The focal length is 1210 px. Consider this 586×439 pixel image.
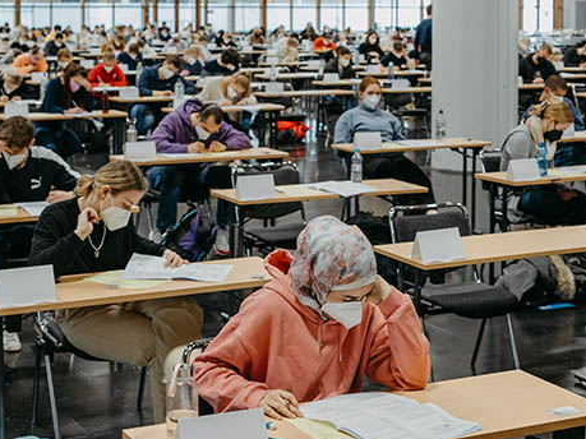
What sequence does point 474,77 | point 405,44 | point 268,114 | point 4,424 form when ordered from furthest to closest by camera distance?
point 405,44 > point 268,114 > point 474,77 > point 4,424

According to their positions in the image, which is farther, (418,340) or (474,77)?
(474,77)

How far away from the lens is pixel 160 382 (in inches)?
200

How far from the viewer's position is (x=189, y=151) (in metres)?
9.35

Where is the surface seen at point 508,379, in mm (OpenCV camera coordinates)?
(669, 496, 3821)

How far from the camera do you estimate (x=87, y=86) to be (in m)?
13.1

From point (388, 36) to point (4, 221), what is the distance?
23.0 metres

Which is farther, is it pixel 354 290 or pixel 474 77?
pixel 474 77

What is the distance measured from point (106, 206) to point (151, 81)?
9757 millimetres

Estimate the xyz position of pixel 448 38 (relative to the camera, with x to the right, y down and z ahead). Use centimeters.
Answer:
(172, -200, 1341)

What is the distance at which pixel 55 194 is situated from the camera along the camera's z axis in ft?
21.3

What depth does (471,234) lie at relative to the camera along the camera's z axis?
7.08 m

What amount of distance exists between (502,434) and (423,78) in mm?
15271

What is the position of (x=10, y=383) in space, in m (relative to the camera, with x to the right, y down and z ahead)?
(-1.45, 0.84, 6.21)

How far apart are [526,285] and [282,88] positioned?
8806 millimetres

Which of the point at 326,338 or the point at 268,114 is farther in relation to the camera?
the point at 268,114

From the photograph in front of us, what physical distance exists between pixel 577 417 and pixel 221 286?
1967mm

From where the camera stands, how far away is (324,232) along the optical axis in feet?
11.4

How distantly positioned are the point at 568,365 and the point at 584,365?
0.27 ft

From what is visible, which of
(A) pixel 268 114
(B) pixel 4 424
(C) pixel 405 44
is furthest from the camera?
(C) pixel 405 44

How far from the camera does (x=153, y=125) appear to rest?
14273 millimetres

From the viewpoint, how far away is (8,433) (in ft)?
18.1

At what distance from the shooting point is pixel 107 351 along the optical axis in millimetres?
5175
